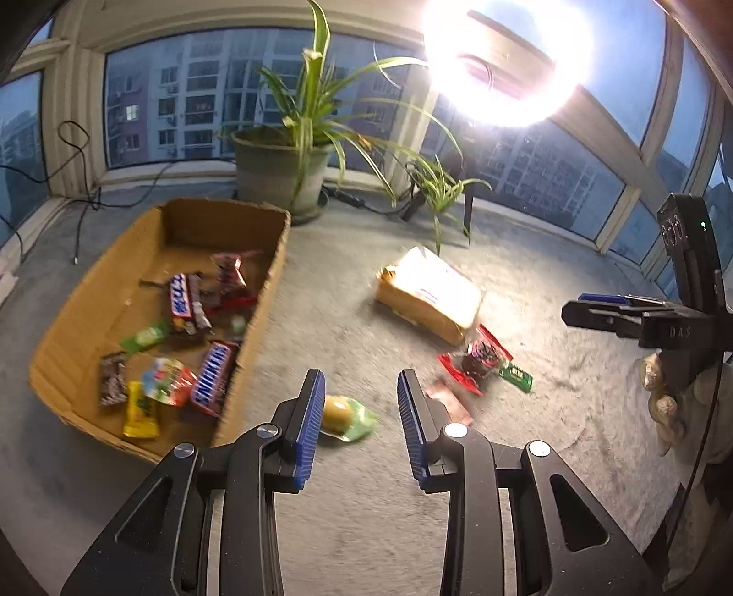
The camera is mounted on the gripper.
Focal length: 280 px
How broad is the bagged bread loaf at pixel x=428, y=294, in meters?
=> approx. 0.113 m
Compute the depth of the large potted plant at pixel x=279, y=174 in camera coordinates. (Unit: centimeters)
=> approx. 31.9 cm
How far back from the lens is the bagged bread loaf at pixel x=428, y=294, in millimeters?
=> approx. 289 mm
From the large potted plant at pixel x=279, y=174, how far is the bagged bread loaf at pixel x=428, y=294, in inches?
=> approx. 9.1 in
